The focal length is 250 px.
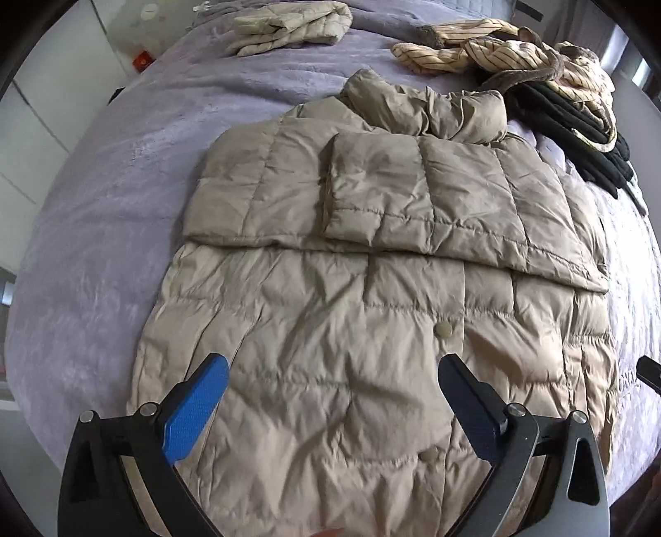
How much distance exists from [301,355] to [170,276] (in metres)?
0.16

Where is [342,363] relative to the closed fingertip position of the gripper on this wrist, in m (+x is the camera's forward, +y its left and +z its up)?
(0.049, -0.007, -0.024)

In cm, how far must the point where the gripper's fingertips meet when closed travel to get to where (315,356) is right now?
5.8

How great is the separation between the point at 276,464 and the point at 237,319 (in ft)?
0.41

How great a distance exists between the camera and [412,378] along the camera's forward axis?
0.17 m

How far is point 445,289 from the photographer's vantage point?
0.20 meters

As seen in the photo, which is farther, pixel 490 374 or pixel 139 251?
pixel 139 251

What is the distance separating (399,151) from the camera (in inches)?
9.16

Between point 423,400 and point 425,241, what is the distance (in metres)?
0.13

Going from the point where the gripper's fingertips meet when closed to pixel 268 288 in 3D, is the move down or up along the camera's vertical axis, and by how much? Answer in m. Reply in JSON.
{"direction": "up", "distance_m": 0.030}

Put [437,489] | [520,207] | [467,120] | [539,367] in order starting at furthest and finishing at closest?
1. [467,120]
2. [520,207]
3. [539,367]
4. [437,489]

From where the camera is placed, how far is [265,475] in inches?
5.89

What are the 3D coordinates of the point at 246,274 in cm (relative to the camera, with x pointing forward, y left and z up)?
(22.3, 7.9, 0.7)

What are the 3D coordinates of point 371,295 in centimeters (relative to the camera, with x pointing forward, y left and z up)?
(20.5, -3.1, -1.1)

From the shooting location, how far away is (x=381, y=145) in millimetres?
236

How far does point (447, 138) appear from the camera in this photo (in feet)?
0.86

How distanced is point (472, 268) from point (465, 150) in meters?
0.14

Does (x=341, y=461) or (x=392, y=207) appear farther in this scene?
(x=392, y=207)

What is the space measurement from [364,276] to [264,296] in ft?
0.28

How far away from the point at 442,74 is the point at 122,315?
705 mm

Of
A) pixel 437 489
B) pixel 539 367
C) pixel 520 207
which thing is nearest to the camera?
pixel 437 489

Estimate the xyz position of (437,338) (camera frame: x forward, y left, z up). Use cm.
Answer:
(18.9, -8.3, -4.5)

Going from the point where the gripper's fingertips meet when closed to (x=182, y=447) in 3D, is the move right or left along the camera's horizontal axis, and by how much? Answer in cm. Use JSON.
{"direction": "left", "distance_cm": 4.8}

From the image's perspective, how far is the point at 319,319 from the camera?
19.6cm

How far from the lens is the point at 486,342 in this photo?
0.18 meters

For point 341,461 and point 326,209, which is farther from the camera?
point 326,209

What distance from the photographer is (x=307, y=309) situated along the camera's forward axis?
20.3 cm
